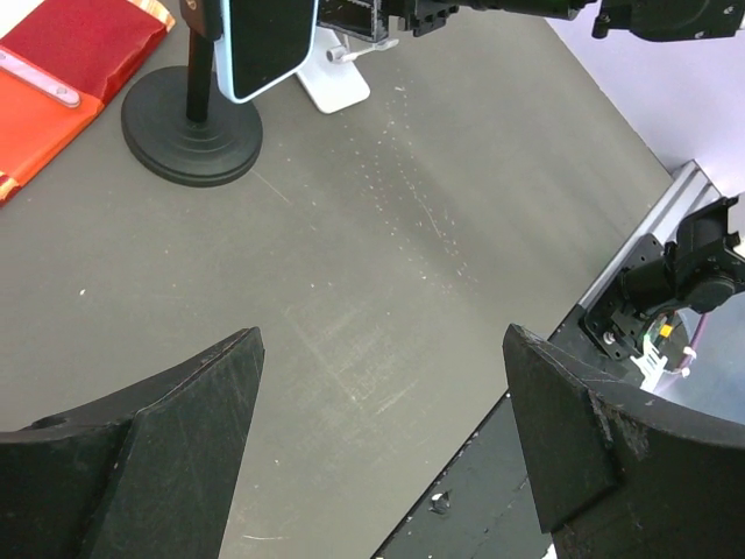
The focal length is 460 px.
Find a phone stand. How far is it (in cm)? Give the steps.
Location: (194, 139)
Edges: (149, 74), (244, 173)
Apparent span = √((244 − 149)² + (173 − 74)²) = 137 px
True span ≈ 11.2 cm
Distance from the camera = focal length × true span / apparent span = 460 × 11.2 / 137 = 37.6 cm
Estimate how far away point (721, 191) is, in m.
0.706
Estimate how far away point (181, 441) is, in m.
0.091
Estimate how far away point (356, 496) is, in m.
0.351
